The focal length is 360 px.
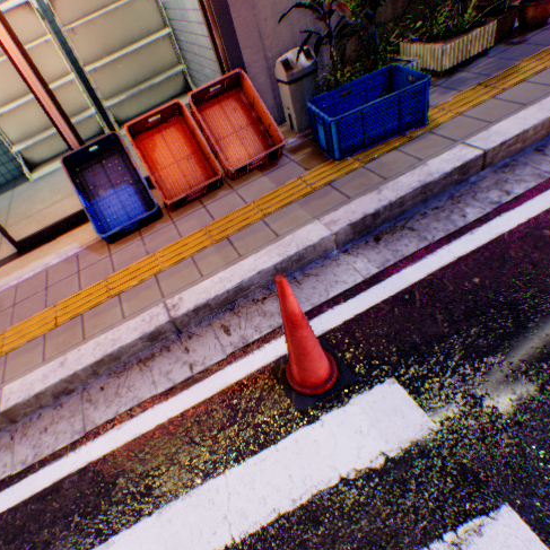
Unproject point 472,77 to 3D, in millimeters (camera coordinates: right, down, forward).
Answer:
(1980, -1992, 4036)

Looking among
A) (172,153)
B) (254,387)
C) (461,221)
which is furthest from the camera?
(172,153)

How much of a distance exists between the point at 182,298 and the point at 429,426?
1.82 m

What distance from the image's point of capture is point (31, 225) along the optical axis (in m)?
4.49

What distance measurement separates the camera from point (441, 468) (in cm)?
173

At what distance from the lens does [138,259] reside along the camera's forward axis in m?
3.26

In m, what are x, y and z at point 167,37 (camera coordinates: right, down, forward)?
(-1.77, -3.81, 5.96)

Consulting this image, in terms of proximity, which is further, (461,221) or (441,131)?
(441,131)

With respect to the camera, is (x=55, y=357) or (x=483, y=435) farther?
(x=55, y=357)

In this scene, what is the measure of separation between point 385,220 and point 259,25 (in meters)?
2.49

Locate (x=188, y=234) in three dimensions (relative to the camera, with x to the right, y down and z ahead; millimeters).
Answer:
(-827, -371, 3343)

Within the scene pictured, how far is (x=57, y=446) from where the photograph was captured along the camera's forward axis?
226cm

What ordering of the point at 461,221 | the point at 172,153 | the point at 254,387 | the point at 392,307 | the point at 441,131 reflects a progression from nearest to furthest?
the point at 254,387, the point at 392,307, the point at 461,221, the point at 441,131, the point at 172,153

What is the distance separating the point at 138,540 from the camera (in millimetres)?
1756

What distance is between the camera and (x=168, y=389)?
2394mm

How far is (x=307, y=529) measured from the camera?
1.65m

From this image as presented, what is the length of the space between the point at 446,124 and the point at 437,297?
190 centimetres

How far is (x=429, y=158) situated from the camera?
3197mm

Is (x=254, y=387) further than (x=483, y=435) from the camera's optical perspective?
Yes

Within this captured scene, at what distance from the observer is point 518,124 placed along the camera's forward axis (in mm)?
3210

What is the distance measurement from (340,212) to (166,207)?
5.80 feet

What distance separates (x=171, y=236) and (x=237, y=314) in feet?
3.87

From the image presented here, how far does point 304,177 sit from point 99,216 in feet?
6.86
